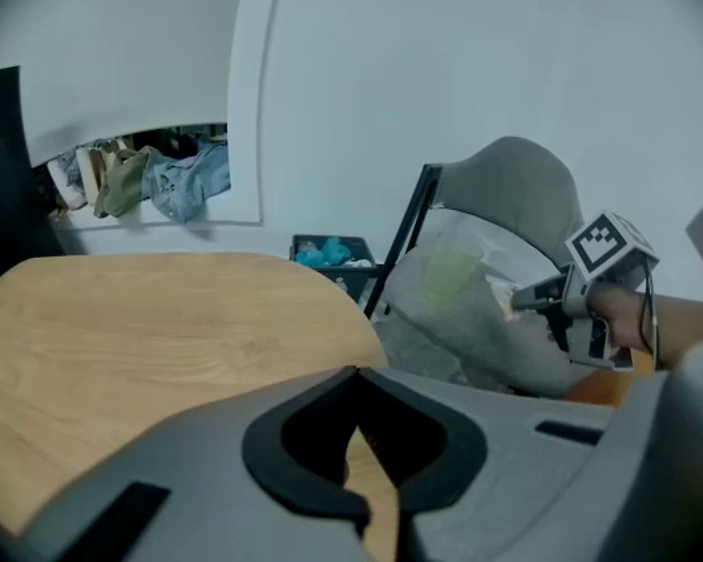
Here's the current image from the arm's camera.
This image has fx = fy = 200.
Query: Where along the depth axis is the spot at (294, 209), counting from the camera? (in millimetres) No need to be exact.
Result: 699 mm
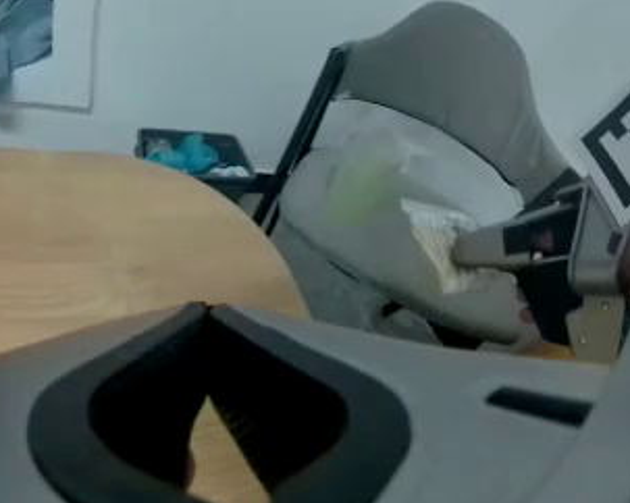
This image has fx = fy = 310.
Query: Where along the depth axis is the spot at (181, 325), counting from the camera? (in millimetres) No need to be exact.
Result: 96 mm
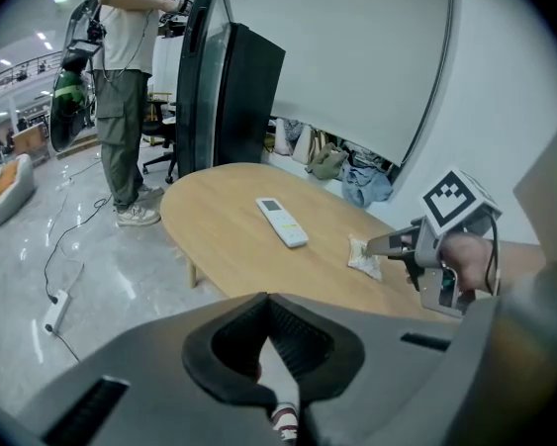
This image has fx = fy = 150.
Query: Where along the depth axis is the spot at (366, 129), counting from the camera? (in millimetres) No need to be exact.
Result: 822 mm
